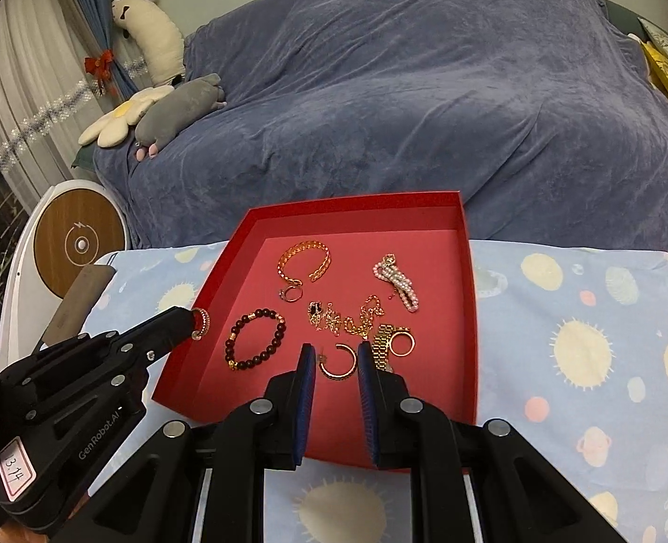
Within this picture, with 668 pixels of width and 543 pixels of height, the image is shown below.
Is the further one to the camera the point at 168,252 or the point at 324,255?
the point at 168,252

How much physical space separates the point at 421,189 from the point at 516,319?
501mm

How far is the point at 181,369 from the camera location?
0.228 meters

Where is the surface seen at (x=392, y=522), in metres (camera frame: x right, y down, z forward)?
(0.039, 0.167, 0.137)

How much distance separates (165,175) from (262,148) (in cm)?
42.0

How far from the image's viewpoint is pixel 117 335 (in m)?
0.126

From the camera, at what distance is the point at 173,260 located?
1.280 feet

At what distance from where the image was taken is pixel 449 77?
2.097 ft

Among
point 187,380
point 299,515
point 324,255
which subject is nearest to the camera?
point 299,515

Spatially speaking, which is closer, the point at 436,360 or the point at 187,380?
the point at 436,360

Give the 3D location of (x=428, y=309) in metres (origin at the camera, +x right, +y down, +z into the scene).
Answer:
(0.081, 0.032, 0.240)

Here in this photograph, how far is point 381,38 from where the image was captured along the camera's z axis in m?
0.739

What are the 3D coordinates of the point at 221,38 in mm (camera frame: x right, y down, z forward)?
(-544, -1133, 990)

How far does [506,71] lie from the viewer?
23.74 inches

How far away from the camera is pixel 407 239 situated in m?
0.298

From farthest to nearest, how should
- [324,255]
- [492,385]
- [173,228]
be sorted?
[173,228]
[324,255]
[492,385]

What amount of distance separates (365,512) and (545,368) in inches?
6.82

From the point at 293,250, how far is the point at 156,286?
21.9cm

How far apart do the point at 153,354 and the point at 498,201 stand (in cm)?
71.1

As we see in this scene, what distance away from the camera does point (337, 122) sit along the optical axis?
25.19 inches

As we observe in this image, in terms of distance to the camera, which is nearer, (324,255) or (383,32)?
(324,255)

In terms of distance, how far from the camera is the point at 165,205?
0.929 metres

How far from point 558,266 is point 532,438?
172 millimetres
